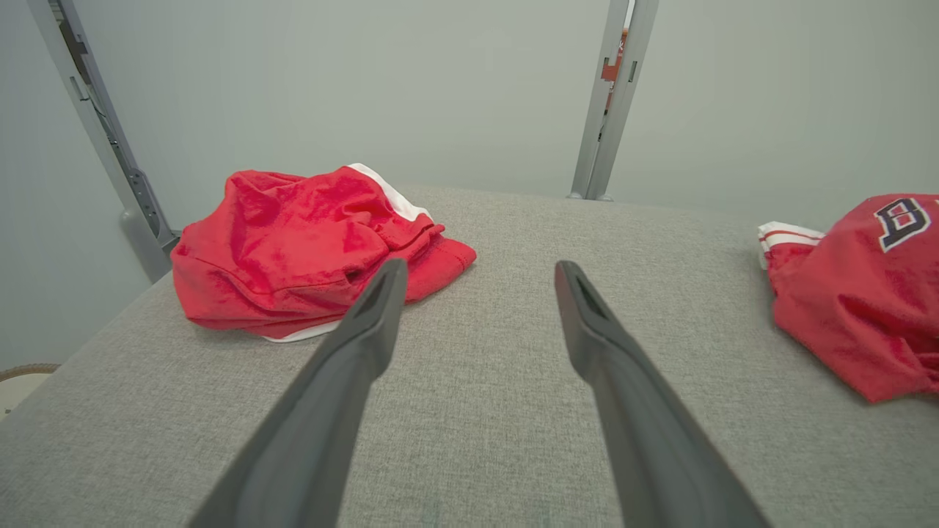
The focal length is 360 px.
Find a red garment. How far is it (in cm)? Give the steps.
Position in the image: (308, 242)
Edge pixels: (173, 262), (462, 243)
Span in pixels = sqrt((462 - 173)^2 + (262 - 243)^2) = 290 px
Actual span ≈ 19.7 cm
Depth = focal length * actual span / span in pixels = 360 * 19.7 / 290 = 24.5 cm
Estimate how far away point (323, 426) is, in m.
0.062
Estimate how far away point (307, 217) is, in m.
0.304
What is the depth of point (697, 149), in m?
0.687
